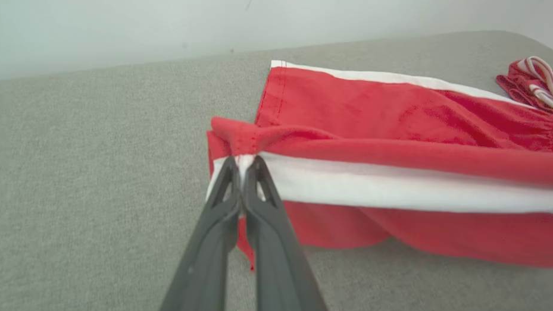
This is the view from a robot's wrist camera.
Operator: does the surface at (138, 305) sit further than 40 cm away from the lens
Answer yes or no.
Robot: no
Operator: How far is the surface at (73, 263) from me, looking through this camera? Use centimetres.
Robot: 16.5
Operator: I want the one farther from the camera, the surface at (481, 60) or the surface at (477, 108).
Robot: surface at (481, 60)
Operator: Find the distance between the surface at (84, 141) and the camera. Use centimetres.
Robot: 22.0
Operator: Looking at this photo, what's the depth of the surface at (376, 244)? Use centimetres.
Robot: 21.0
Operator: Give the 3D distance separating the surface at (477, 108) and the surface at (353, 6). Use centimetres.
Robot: 35.3
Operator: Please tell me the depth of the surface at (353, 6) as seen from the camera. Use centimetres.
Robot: 55.8
